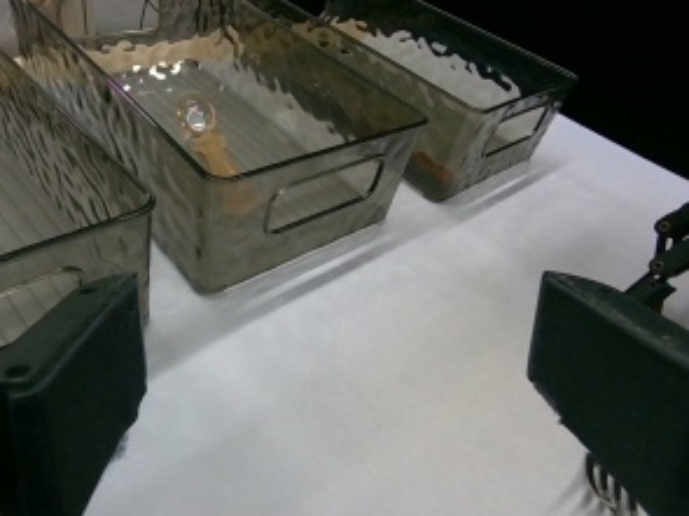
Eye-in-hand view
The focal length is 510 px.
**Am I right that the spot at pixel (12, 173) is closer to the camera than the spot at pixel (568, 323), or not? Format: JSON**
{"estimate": false}

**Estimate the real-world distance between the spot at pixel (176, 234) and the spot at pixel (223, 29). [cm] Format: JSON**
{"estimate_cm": 23.6}

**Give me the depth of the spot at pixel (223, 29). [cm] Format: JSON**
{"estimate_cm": 41.1}

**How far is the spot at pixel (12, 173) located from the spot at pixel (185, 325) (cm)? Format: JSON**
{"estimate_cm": 15.4}

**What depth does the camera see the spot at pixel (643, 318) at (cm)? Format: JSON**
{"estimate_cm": 8.0}

